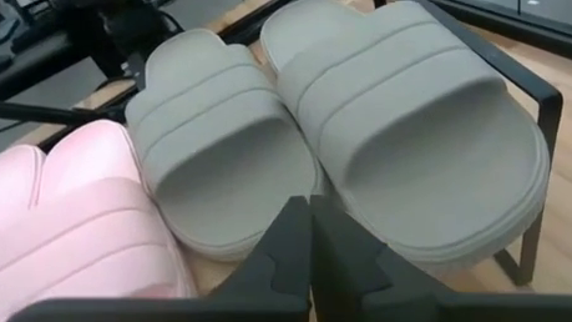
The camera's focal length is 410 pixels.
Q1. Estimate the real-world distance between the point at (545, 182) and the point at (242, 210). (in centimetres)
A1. 14.1

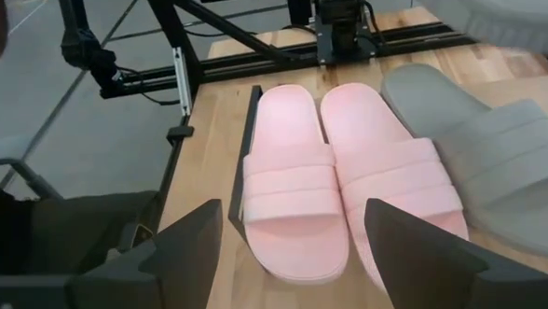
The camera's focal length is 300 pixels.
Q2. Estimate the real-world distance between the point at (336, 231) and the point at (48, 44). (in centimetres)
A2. 432.2

